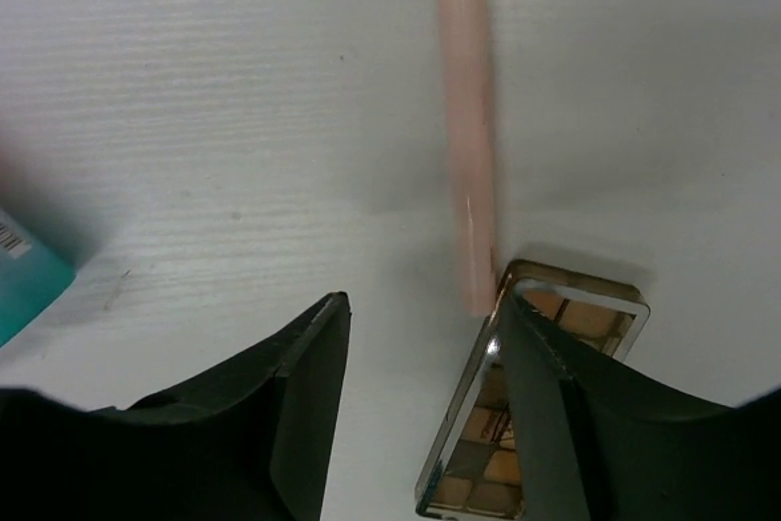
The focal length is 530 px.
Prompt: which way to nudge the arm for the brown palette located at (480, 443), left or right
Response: Right.

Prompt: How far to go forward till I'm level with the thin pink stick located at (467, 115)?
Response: 4.5 cm.

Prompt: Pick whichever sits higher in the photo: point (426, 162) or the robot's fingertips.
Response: Point (426, 162).

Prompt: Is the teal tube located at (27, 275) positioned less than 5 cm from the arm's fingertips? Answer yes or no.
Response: No.

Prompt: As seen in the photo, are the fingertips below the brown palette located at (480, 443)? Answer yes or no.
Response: No.

